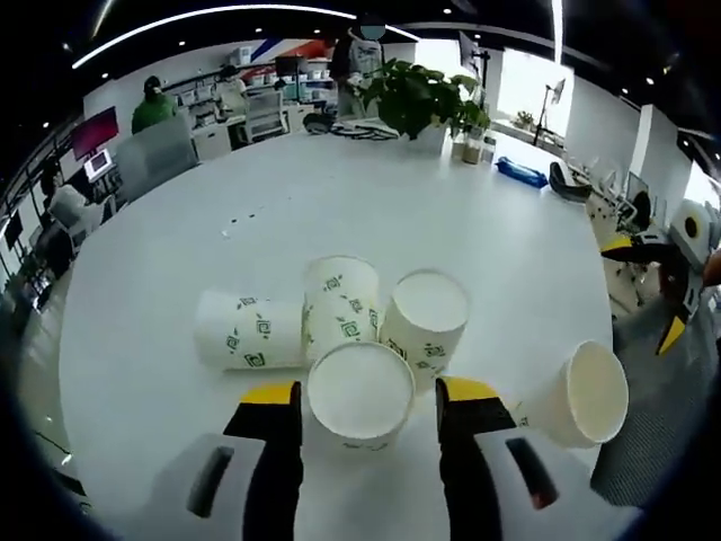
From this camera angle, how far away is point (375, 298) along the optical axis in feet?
0.617

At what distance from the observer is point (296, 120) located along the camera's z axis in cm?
246.7

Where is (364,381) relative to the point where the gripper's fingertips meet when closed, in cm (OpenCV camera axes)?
(0.2, 0.5, -1.5)

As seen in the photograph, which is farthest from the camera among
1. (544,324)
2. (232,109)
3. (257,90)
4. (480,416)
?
(257,90)

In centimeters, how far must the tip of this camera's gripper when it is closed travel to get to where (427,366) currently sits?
5.7

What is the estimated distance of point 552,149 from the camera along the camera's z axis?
200.9 cm

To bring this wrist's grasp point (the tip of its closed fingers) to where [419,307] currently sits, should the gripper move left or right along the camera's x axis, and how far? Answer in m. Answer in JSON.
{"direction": "right", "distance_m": 0.035}

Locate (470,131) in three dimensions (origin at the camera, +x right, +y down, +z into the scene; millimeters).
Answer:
(313, -417, 580)

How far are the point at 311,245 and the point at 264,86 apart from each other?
5213 millimetres

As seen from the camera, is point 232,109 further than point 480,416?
Yes

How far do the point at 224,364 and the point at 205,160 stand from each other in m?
2.688

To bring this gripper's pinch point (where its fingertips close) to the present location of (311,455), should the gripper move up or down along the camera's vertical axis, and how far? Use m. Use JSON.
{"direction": "down", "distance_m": 0.093}

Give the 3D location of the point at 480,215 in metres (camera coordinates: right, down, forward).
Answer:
(0.209, -0.099, 0.393)

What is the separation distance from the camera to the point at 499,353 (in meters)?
0.204

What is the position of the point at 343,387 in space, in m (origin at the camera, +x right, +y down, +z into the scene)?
(-0.012, 0.058, 0.107)

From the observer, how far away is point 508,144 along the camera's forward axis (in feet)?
3.363

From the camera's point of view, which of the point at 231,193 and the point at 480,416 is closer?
the point at 480,416

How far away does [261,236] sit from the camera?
0.334 metres

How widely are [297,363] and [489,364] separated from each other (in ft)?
0.577

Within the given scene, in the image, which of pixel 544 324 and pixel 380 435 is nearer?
pixel 380 435

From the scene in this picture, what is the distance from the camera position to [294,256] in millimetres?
301

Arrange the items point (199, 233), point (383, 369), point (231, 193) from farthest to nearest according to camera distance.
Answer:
point (231, 193), point (199, 233), point (383, 369)

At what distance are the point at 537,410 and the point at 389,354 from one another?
0.593 ft

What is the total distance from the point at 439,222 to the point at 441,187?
5.89 inches

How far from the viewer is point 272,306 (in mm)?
172

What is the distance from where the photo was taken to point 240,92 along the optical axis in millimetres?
2591

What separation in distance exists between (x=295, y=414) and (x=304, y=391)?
0.362 feet
